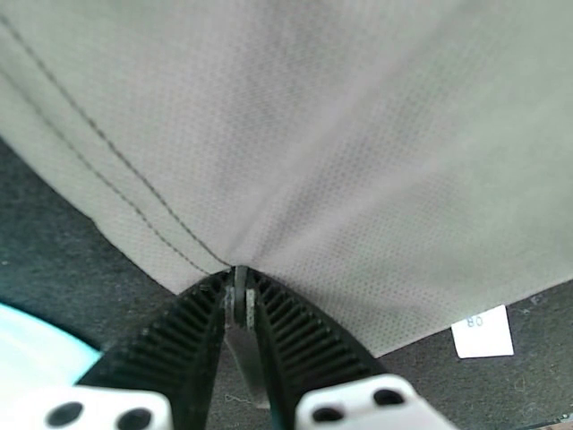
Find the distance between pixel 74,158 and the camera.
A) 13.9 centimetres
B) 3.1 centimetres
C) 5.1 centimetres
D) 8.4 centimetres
A)
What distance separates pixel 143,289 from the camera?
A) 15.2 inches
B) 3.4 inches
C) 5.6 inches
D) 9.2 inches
C)
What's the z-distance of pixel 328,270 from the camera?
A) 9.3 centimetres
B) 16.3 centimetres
B)
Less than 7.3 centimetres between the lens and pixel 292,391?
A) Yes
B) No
B)
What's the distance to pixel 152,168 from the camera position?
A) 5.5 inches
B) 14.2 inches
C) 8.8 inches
A)
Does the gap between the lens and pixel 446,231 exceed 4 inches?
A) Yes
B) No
A)
